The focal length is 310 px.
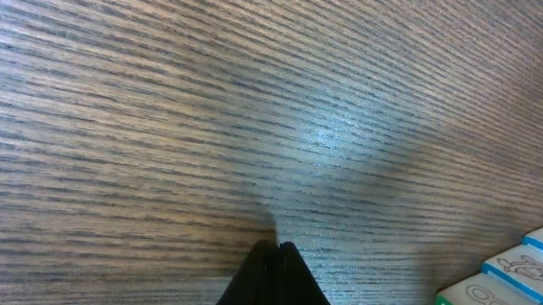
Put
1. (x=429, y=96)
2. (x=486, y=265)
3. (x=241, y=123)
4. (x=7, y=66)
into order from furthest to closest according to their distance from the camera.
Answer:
(x=486, y=265)
(x=429, y=96)
(x=241, y=123)
(x=7, y=66)

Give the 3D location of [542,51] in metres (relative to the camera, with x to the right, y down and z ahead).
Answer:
(0.113, -0.042, 0.126)

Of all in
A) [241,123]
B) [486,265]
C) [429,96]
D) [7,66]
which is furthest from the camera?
[486,265]

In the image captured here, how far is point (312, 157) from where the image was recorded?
0.316 ft

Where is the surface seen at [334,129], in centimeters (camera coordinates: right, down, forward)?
(2.0, -0.7, 9.7)

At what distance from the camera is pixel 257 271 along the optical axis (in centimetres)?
7.3

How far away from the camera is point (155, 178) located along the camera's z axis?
80mm

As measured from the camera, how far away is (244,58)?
8.0cm

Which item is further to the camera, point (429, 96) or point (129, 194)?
point (429, 96)

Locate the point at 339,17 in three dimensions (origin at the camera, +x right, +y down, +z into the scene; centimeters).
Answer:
(1.9, -3.8, 8.7)

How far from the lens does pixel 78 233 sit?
7.6 cm

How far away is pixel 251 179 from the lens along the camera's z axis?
9.1 centimetres

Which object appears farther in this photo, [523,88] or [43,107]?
[523,88]

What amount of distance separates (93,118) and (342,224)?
83 millimetres

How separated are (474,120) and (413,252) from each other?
0.059 metres

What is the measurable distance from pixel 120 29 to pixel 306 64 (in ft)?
0.155

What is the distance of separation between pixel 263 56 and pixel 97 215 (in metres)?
0.058

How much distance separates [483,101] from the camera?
120 millimetres

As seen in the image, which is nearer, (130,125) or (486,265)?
(130,125)

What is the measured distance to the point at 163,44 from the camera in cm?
7.2

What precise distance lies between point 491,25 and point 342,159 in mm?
76

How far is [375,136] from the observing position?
10.4 centimetres

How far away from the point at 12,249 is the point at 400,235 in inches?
4.81
